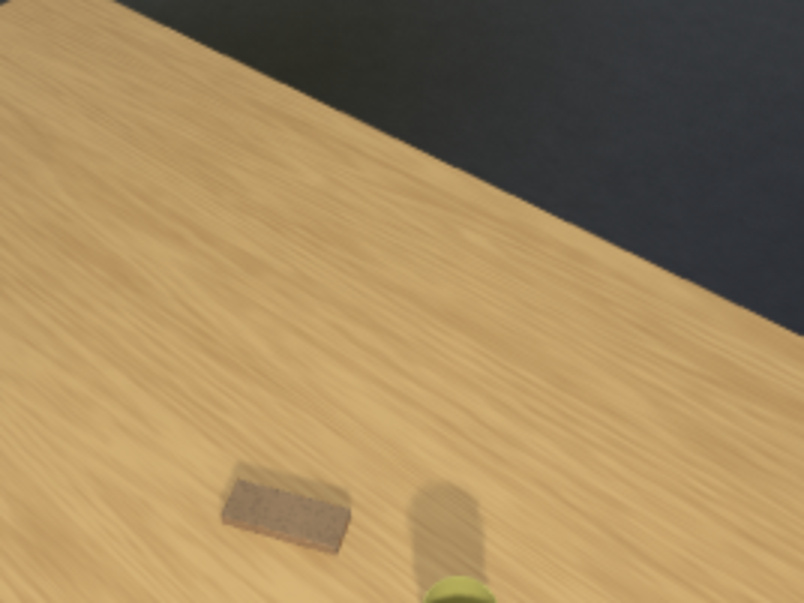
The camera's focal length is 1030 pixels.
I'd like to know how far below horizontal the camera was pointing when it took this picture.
approx. 47°

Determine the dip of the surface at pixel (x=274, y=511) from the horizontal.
approx. 1°

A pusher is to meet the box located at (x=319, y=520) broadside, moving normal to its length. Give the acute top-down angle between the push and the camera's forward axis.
approx. 16°

